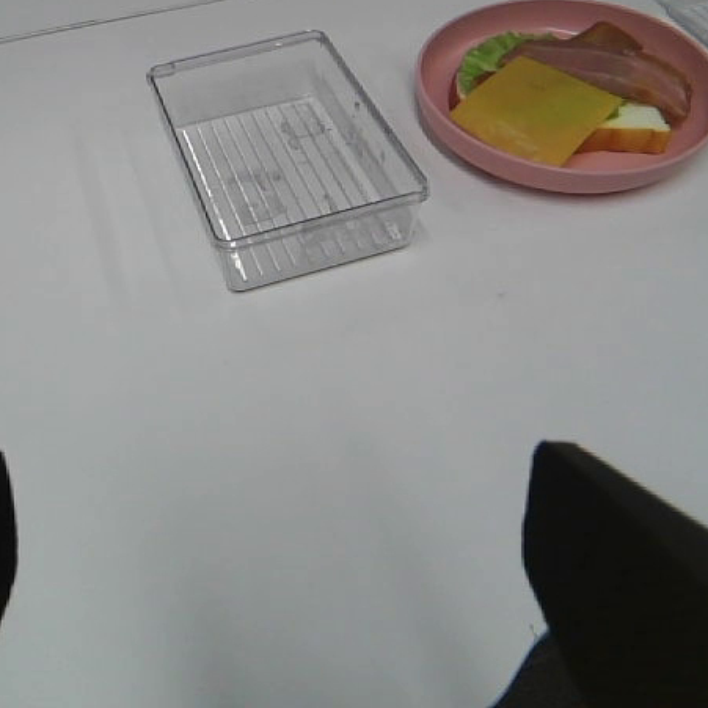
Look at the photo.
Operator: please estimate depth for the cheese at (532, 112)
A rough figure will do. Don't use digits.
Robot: five hundred thirty-two millimetres
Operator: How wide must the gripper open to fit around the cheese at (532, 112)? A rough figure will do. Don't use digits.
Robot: eighty-two millimetres
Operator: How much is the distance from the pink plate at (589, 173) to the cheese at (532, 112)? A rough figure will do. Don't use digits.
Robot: sixty-seven millimetres
